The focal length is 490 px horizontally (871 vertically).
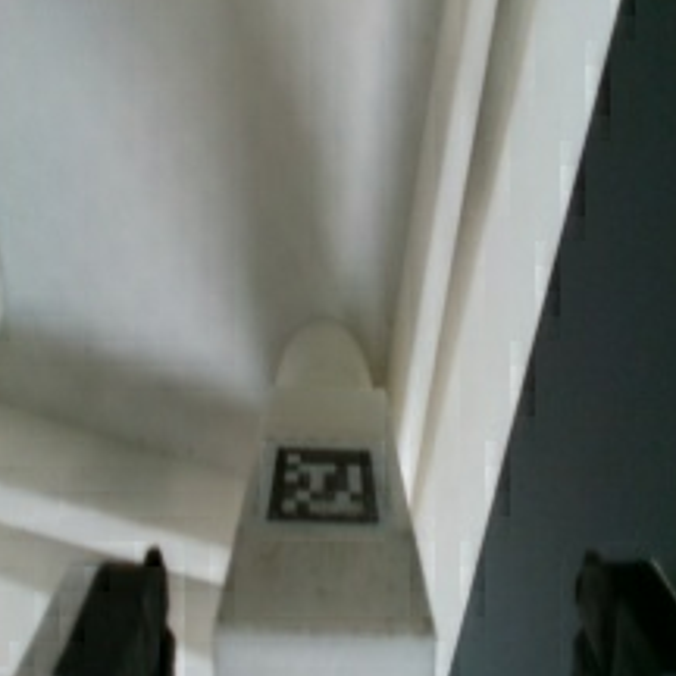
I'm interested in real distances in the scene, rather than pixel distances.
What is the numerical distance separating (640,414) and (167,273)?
0.163 m

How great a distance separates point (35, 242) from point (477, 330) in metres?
0.127

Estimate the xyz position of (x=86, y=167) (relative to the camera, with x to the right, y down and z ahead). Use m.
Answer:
(-0.072, -0.028, 0.143)

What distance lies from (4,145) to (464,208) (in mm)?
128

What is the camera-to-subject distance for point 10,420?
148 millimetres

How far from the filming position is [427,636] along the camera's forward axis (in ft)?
0.234

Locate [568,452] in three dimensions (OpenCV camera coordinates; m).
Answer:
(0.082, 0.023, 0.176)

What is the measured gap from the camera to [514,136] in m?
0.124

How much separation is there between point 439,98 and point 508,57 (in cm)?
2.1

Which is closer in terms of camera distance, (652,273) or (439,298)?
(439,298)

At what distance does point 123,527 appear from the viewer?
0.139 meters

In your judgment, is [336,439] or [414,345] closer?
[336,439]

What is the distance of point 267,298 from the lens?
15.4cm

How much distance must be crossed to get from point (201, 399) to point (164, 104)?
0.051 m

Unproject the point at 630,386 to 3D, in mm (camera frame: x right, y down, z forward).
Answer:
(103, 10, 174)

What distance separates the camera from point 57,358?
15.0 cm

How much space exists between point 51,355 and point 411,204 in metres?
0.112

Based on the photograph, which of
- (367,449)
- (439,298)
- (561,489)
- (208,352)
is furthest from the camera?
(561,489)

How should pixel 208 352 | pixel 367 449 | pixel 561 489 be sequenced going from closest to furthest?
pixel 367 449 → pixel 208 352 → pixel 561 489

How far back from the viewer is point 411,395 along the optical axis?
135 mm

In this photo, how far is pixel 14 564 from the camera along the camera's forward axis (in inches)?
5.42

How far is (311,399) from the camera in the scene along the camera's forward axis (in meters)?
0.123

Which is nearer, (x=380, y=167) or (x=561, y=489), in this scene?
(x=380, y=167)
